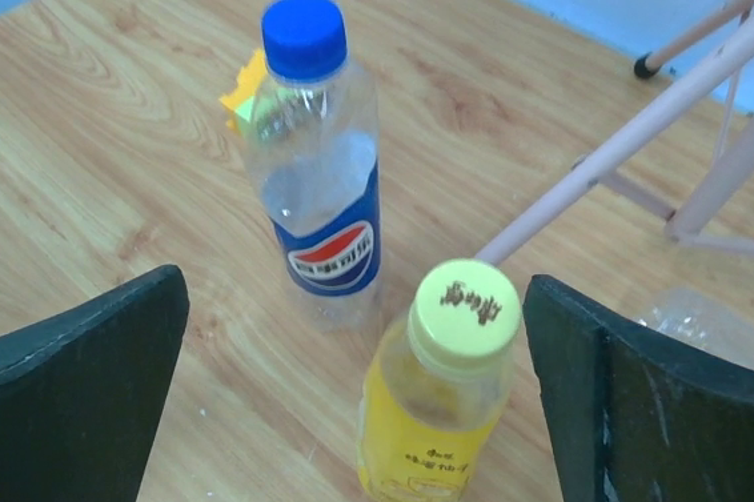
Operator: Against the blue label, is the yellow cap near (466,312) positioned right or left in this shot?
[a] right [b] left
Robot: a
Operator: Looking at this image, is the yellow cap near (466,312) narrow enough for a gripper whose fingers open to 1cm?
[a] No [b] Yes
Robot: a
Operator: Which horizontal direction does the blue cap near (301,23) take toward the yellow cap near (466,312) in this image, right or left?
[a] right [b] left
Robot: a
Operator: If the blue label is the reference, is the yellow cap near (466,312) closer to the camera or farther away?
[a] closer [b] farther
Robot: a
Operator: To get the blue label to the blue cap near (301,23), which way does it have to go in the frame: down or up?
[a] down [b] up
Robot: b
